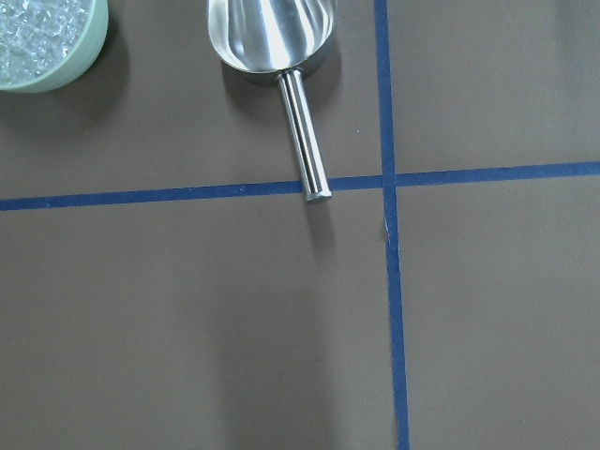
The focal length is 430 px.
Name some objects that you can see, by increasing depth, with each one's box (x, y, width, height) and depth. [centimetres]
light green bowl: [0, 0, 108, 93], 32.4 cm
metal scoop: [208, 0, 129, 202], 32.9 cm

